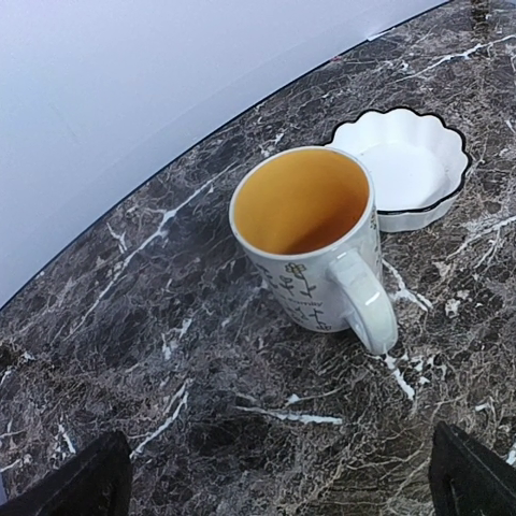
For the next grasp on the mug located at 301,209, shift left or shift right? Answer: Right
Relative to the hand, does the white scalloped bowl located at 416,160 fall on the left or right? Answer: Right
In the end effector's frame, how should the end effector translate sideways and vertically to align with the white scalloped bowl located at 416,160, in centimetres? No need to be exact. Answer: Right: 14 cm, then up: 4 cm
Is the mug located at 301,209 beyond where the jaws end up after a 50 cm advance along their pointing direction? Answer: No
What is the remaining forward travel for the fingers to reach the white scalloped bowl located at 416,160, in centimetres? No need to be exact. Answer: 29 cm
